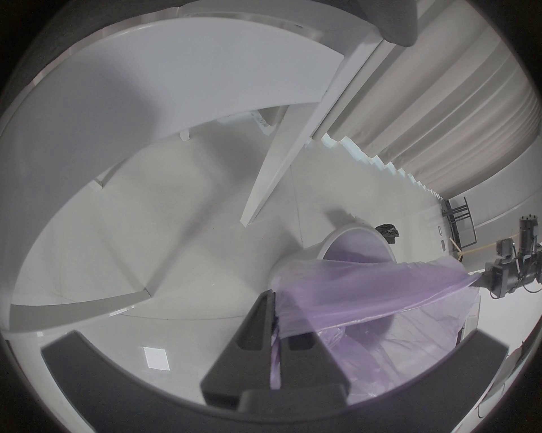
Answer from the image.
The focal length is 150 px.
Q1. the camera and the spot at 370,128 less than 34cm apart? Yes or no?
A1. no

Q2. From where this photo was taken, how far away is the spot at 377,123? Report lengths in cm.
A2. Approximately 58cm.

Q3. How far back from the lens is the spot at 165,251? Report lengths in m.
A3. Roughly 0.32m from the viewpoint.

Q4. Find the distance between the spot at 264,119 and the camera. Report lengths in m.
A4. Looks like 0.55m.

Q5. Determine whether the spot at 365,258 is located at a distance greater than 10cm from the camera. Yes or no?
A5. yes

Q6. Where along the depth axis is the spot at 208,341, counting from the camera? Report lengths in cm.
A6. The spot at 208,341 sits about 28cm away.

